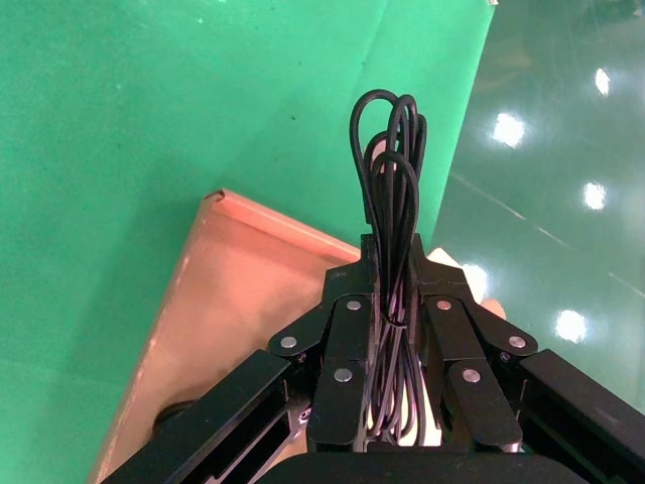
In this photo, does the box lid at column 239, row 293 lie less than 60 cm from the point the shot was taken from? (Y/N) Y
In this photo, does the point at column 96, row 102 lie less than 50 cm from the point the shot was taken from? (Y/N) Y
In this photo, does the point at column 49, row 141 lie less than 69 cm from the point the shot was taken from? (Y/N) Y
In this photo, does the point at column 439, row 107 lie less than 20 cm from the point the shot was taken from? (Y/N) N
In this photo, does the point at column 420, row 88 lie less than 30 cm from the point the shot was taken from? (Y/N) N
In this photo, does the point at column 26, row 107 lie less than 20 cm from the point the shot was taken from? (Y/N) N
